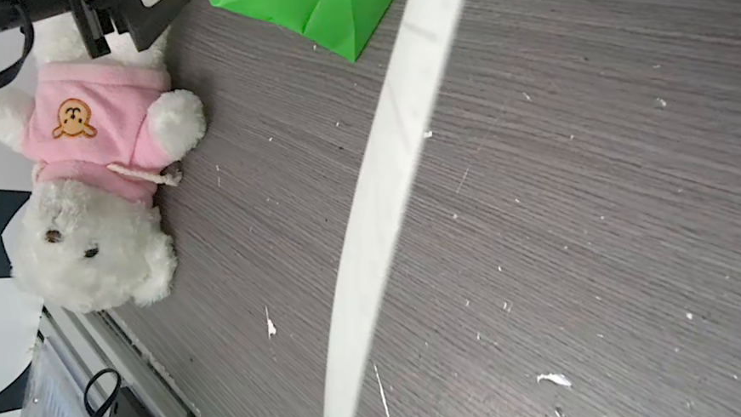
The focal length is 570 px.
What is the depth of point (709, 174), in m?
0.231
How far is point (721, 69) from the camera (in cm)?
23.1
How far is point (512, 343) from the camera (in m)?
0.283
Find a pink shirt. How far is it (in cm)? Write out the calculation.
Location: (84, 132)
Opposite edges: (33, 110), (153, 136)
Size in the image = √((153 − 33)² + (136 − 110)²) = 123 px
Physical size ≈ 10.4 cm
Depth = focal length × physical size ÷ size in the image = 570 × 10.4 ÷ 123 = 48.2 cm
